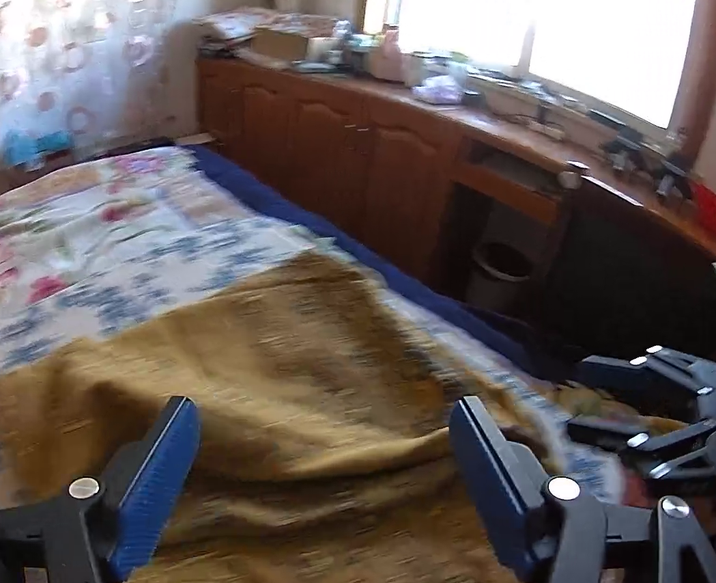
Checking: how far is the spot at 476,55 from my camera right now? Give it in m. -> Maybe 1.330 meters.
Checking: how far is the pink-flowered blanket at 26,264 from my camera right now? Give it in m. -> Maybe 0.678 meters.
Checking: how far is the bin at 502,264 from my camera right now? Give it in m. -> Maybe 1.407 meters.
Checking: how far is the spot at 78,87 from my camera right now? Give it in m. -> Maybe 1.296 meters.
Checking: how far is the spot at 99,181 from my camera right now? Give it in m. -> Maybe 0.986 meters.
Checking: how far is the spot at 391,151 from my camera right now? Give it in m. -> Maybe 1.254 meters.
